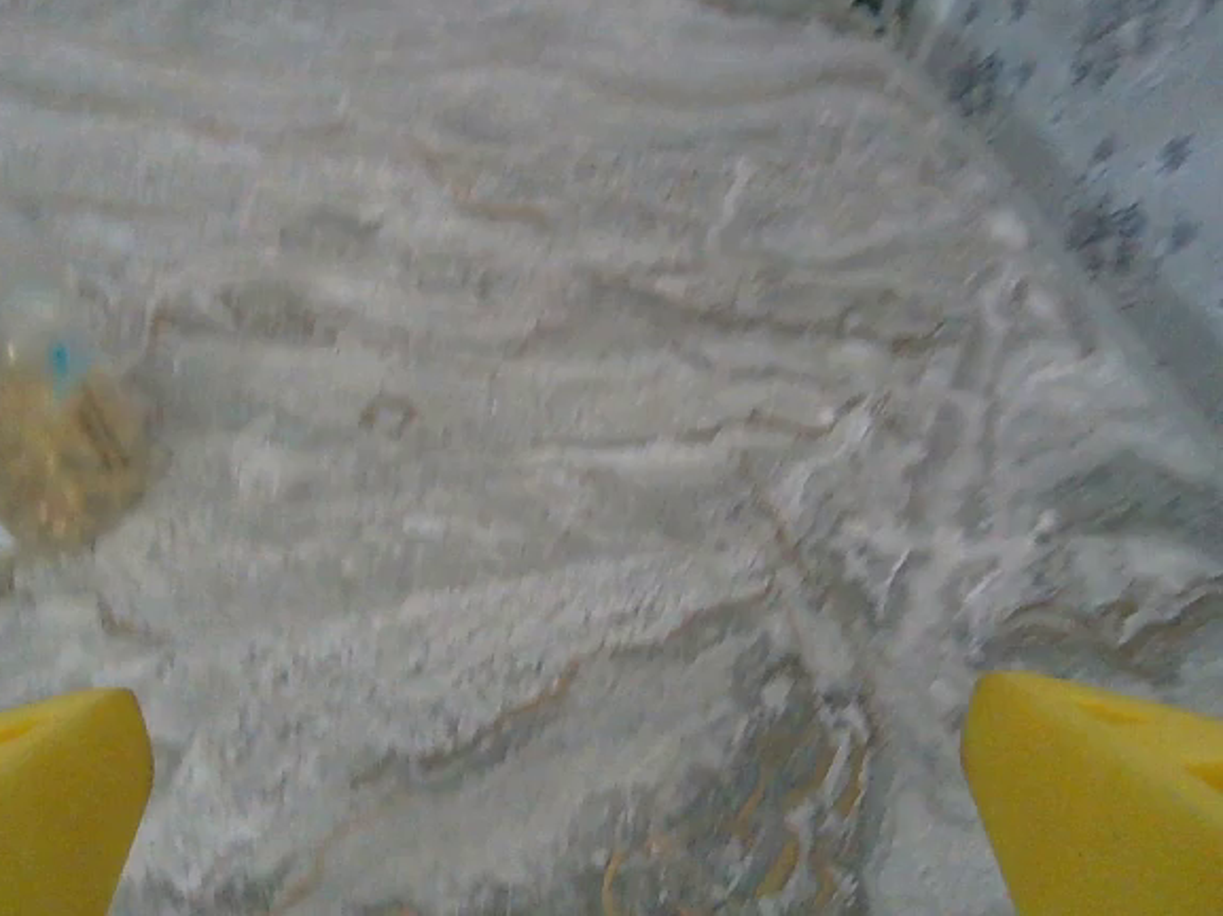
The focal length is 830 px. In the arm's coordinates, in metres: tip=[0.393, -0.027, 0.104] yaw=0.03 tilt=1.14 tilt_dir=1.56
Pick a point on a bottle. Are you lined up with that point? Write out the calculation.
Bottle: at (5, 433)
Spot straight below the gripper: (521, 878)
Gap right in the image ≈ -0.104 m
Gap up in the image ≈ 0.067 m
Image right, in the arm's axes = (cos(yaw), sin(yaw)) = (cos(0.03), sin(0.03)) = (1.000, 0.030)
Image up, in the arm's axes = (-sin(yaw), cos(yaw)) = (-0.030, 1.000)
Move = gap right × image right + gap up × image up = -0.104 × (1.000, 0.030) + 0.067 × (-0.030, 1.000) = (-0.106, 0.064) m
New position = tip + move = (0.393, -0.027) + (-0.106, 0.064) = (0.287, 0.037) m
Length of the move = √((-0.106)² + 0.064²) = 0.124 m
Lined up (within 0.02 m)? 0.124 ≥ 0.02, so no
